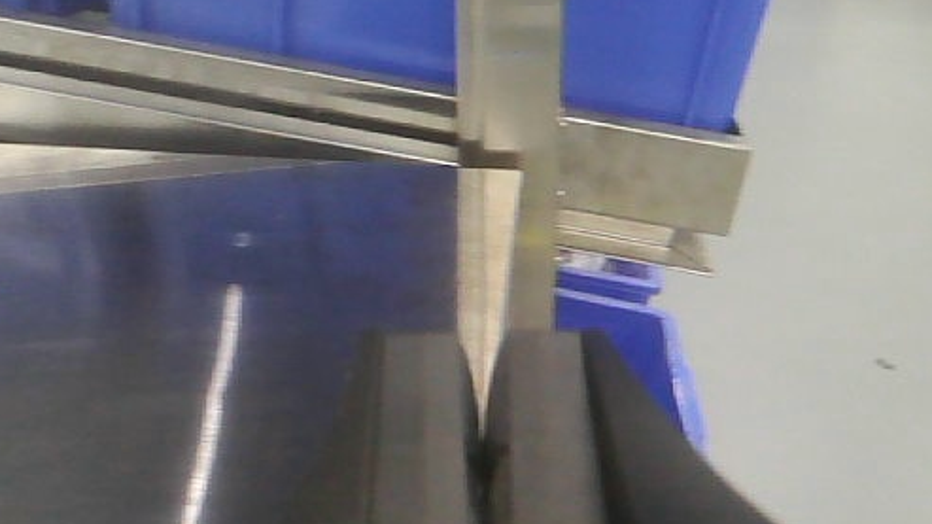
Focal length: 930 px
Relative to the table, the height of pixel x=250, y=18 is 2.4 in.
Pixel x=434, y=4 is 3.0 in above the table.
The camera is 9.0 in above the table.
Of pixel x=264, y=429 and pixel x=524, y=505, pixel x=524, y=505 is higher.
